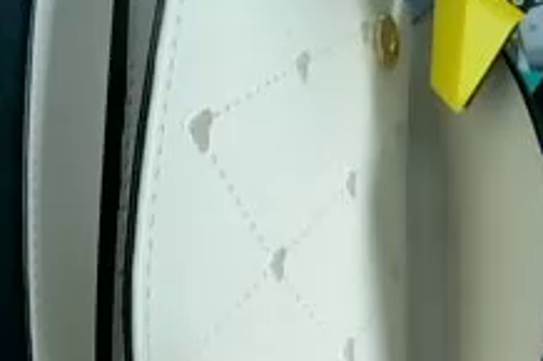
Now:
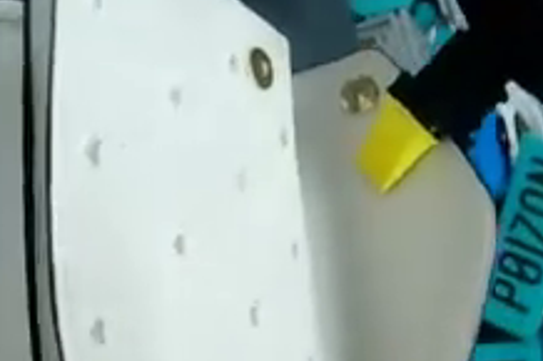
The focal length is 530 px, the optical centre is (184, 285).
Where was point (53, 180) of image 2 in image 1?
moved
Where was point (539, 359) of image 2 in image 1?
out of view
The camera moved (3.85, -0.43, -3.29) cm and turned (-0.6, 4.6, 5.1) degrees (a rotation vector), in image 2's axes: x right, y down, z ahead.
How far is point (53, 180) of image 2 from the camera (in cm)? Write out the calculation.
Same point in image 1: it moved, so can't triangulate
Estimated depth ~ 11.4 cm
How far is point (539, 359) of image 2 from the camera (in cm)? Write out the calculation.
Same point in image 1: out of view, so can't triangulate
Estimated depth ~ 80.6 cm
